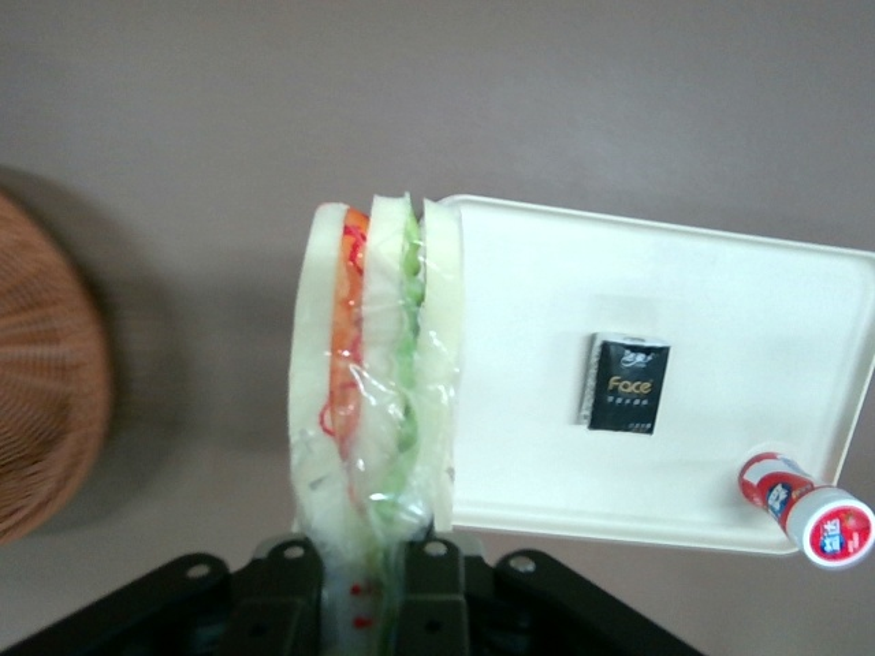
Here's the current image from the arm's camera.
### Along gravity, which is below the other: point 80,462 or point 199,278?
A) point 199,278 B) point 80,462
A)

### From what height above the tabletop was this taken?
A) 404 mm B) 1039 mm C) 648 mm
A)

